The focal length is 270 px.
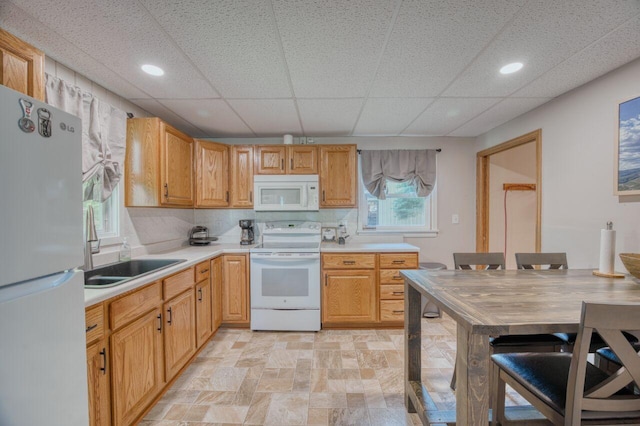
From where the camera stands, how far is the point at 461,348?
1.07 meters

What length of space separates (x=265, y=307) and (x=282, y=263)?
20.2 inches

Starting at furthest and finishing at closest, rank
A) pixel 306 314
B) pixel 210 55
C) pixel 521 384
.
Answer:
pixel 306 314 > pixel 210 55 > pixel 521 384

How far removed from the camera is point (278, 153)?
3.21m

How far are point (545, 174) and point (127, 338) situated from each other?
11.5 feet

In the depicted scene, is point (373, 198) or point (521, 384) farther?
point (373, 198)

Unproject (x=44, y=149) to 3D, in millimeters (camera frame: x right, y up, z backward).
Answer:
(-968, 223, -934)

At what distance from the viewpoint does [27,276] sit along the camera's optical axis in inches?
34.8

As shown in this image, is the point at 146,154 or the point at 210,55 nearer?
the point at 210,55

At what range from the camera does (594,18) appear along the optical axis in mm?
1364

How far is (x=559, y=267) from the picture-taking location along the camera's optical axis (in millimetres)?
2010

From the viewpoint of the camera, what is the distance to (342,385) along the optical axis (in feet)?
6.56

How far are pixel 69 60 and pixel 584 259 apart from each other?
3.99 m

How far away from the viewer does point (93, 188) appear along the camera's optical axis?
2020 millimetres

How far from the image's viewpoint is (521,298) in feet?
4.09

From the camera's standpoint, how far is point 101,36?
1487 mm

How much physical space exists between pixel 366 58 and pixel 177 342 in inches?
96.1

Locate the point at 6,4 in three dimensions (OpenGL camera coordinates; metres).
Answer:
(-1.48, 0.98, -1.25)

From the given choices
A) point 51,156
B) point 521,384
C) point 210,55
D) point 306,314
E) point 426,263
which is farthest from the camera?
point 426,263

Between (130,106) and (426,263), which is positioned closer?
(130,106)

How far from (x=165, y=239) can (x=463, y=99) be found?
10.8 ft

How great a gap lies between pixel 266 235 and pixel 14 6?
243 centimetres

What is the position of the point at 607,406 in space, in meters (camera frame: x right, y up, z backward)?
(1.02, -0.69, -0.94)
